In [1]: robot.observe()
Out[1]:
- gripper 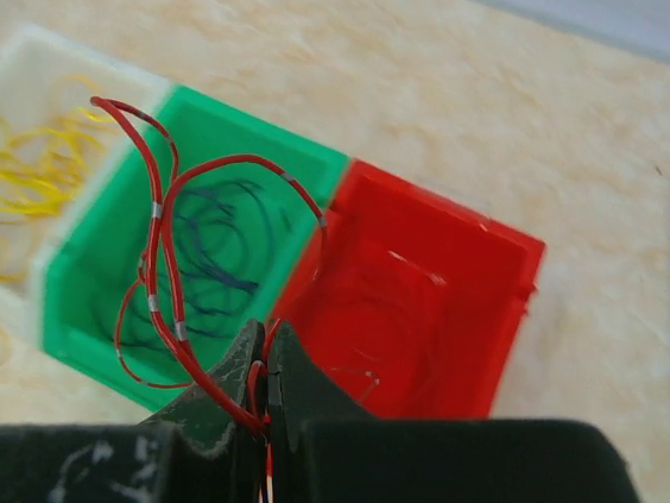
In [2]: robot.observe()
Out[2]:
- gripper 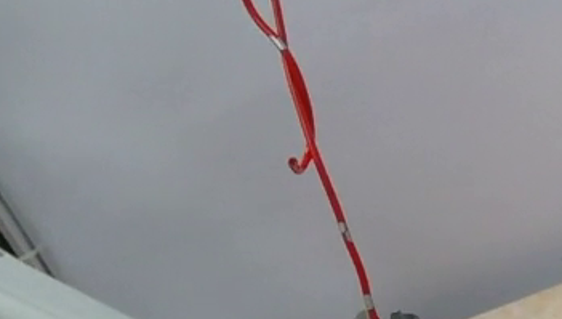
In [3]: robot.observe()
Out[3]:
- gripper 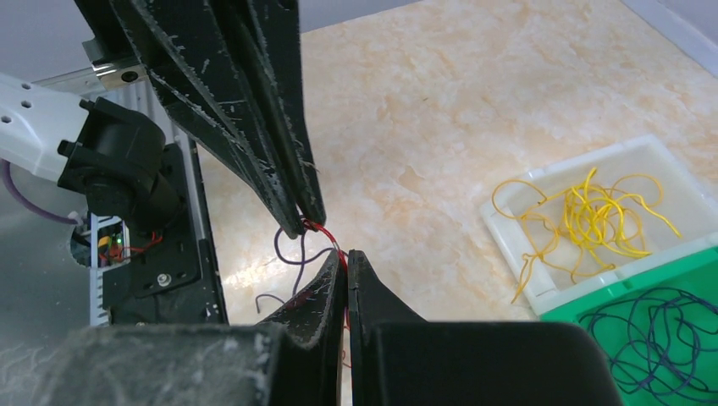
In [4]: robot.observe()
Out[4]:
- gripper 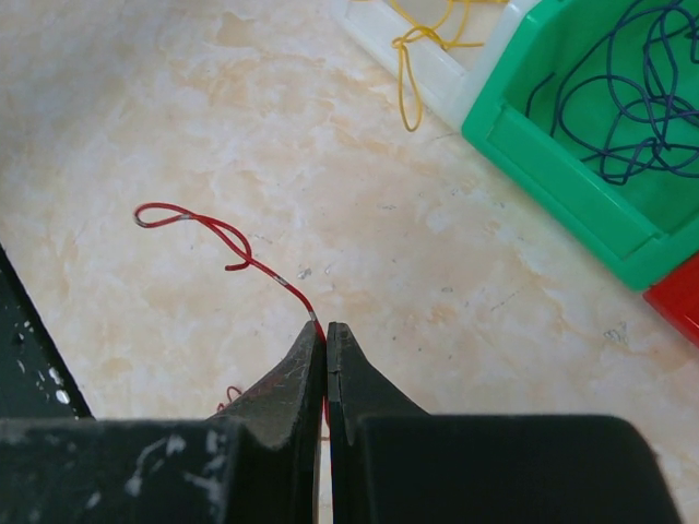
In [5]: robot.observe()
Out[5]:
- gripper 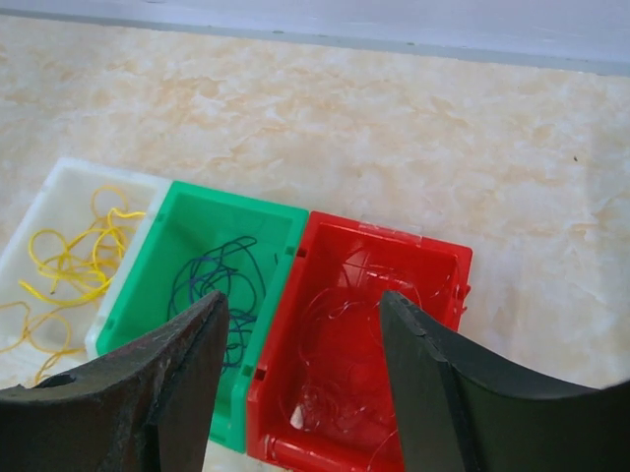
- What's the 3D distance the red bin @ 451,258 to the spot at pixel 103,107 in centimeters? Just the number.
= 44.0
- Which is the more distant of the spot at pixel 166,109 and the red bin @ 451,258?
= spot at pixel 166,109
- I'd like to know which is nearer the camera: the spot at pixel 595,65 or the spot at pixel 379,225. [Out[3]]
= spot at pixel 379,225
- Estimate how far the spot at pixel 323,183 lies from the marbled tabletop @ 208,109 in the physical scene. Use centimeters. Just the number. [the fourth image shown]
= 11.2
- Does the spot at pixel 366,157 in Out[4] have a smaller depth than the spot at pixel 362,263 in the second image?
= yes
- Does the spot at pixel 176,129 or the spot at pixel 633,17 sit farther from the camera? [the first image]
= spot at pixel 633,17
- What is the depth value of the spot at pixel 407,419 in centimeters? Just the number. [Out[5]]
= 10.9
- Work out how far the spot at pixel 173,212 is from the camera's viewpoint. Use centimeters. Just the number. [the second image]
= 73.2
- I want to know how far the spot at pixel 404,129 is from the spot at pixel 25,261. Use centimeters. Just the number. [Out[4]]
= 29.4
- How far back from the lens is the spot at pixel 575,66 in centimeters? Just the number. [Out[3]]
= 52.6
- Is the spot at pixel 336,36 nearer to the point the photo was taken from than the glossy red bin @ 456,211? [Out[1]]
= no
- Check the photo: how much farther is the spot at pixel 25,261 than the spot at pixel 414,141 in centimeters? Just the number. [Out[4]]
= 5.4
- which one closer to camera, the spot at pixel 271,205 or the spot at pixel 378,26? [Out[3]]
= spot at pixel 271,205
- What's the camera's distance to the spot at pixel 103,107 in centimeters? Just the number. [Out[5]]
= 50.7
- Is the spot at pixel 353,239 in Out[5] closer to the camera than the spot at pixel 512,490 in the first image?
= no
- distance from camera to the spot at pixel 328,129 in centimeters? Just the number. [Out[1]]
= 40.6
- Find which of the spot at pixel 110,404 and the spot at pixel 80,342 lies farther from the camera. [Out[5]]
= spot at pixel 80,342
